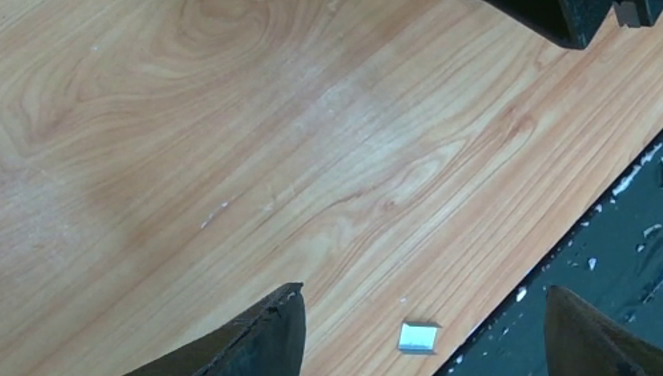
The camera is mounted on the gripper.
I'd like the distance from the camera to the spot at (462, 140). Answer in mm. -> 240 millimeters
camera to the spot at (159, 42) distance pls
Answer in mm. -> 200 millimeters
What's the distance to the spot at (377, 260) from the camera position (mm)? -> 234 millimeters
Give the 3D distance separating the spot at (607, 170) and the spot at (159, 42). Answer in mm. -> 204 millimeters
